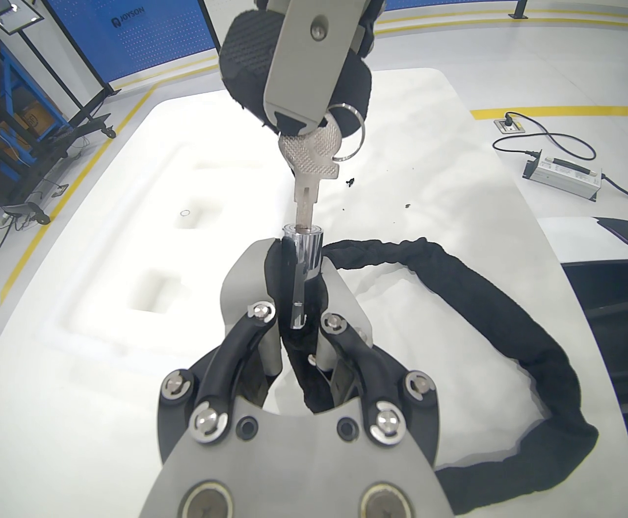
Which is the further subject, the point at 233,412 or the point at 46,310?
the point at 46,310

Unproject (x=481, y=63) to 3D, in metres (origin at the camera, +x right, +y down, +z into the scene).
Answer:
(1.327, -1.468, 1.571)

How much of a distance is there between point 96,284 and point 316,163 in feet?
0.790

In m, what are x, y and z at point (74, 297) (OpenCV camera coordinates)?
(-0.210, 0.032, 0.206)

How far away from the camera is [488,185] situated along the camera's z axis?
257mm

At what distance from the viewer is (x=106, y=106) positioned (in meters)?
2.497

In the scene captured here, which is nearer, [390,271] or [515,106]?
[390,271]

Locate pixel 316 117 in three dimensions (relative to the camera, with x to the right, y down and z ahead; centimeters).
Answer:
(0.5, -4.8, 7.7)

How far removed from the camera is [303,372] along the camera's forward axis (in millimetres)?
108

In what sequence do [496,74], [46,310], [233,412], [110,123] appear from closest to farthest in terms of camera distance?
1. [233,412]
2. [46,310]
3. [496,74]
4. [110,123]

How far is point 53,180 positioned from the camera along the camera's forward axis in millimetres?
1765

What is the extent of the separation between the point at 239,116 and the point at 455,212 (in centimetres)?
38.5

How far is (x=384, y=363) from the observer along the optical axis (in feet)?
0.248

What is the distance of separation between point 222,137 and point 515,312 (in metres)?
0.368

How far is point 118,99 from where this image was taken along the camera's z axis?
2508 mm

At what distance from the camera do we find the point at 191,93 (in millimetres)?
2106

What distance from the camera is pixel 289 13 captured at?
61 millimetres

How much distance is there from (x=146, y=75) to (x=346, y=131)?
3.777 m

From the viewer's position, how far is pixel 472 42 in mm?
1784

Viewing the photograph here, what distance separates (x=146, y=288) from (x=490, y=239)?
335mm

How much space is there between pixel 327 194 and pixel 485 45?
8.820 ft

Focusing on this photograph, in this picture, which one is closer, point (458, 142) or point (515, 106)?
point (458, 142)

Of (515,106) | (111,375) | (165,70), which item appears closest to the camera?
(111,375)
